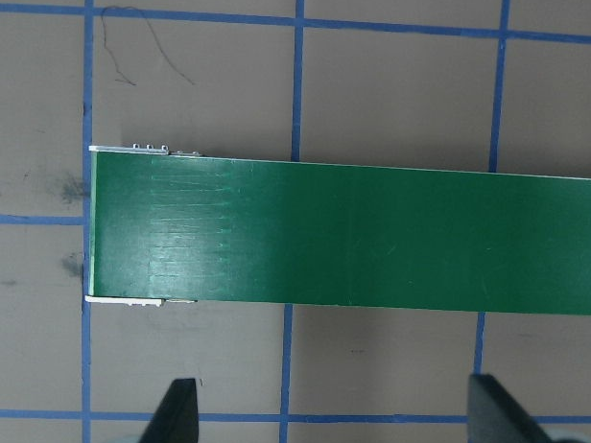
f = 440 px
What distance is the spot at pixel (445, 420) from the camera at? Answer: roughly 55.9 centimeters
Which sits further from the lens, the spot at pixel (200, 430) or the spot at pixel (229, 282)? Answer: the spot at pixel (200, 430)
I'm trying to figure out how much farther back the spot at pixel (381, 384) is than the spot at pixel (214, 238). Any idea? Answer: roughly 9.5 centimeters
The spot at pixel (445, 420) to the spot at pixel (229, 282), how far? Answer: roughly 33.5 centimeters
